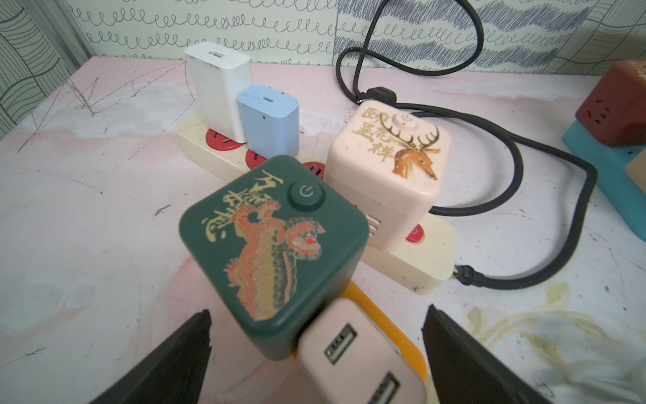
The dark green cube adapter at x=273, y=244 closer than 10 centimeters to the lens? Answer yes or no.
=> Yes.
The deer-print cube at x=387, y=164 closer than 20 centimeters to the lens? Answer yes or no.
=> Yes.
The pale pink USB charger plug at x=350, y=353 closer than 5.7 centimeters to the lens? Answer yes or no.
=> No.
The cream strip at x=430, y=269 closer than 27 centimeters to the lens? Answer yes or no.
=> Yes.
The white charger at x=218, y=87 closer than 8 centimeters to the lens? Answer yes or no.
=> No.
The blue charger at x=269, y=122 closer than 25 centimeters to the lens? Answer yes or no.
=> Yes.
